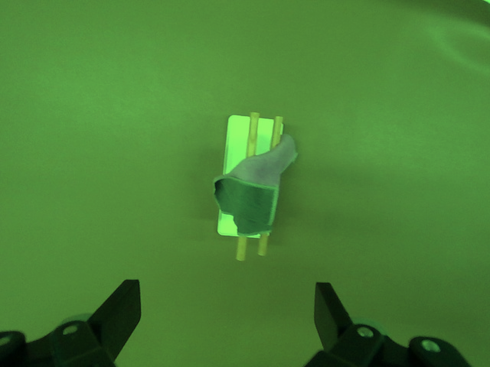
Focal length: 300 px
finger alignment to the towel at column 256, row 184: 2.3 cm to the right / 3.9 cm up
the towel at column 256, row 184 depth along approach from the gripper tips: 30.4 cm
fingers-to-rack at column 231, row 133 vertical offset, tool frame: 12.9 cm up
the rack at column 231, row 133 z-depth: 57.7 cm
